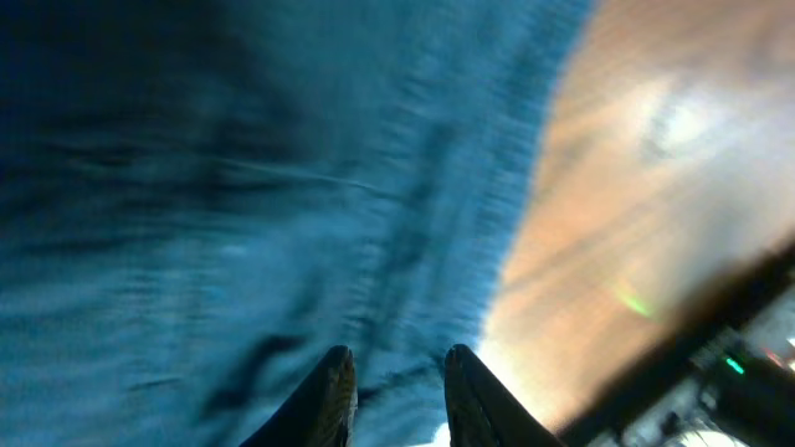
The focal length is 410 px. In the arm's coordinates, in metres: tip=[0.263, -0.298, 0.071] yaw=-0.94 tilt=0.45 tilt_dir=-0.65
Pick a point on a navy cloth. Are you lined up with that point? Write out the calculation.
Navy cloth: pixel (268, 150)
Where the gripper would land: (315, 247)
Error right in the image ≈ -0.014 m
Error up in the image ≈ 0.040 m
Image right, in the arm's axes = (cos(yaw), sin(yaw)) = (cos(-0.94), sin(-0.94)) = (0.590, -0.808)
Image up, in the arm's axes = (-sin(yaw), cos(yaw)) = (0.808, 0.590)
Move = error right · image right + error up · image up = -0.014 · (0.590, -0.808) + 0.040 · (0.808, 0.590) = (0.024, 0.035) m
New position = tip + move = (0.263, -0.298) + (0.024, 0.035) = (0.287, -0.263) m
Length of the move = √(0.024² + 0.035²) = 0.042 m
Lined up (within 0.02 m)? 0.042 ≥ 0.02, so no
